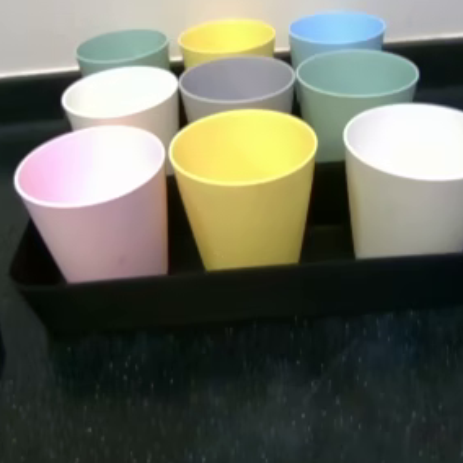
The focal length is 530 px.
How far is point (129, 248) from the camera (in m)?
0.26
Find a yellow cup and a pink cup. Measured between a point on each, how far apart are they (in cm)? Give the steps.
Yellow cup: pixel (242, 154), depth ≈ 29.7 cm
Pink cup: pixel (90, 176), depth ≈ 29.5 cm
Difference in the image plane ≈ 8.5 cm
Depth difference = 29.7 - 29.5 = 0.2 cm
Distance = sqrt(difference in the image plane^2 + depth difference^2) = sqrt(8.5^2 + 0.2^2) = 8.5 cm
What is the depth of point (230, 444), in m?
0.23
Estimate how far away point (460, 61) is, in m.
0.47
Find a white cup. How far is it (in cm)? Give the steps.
Pixel: (423, 147)
Edge pixels: (422, 104), (430, 252)
Apparent size = sqrt((430 - 422)^2 + (252 - 104)^2) = 148 px
Actual size ≈ 7.9 cm
Distance from the camera = focal length * actual size / apparent size = 530 * 7.9 / 148 = 28.3 cm
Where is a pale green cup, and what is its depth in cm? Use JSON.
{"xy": [354, 80], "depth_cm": 36.2}
